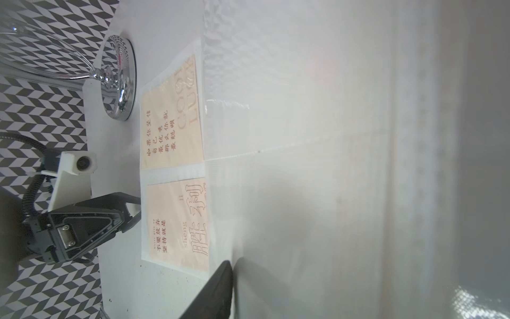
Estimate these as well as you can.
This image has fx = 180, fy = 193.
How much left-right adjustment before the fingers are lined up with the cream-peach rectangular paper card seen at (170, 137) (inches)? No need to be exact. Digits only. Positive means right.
-4
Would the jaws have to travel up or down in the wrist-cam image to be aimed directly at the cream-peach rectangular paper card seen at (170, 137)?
up
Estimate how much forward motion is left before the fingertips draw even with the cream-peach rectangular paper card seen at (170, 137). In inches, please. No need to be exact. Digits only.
5
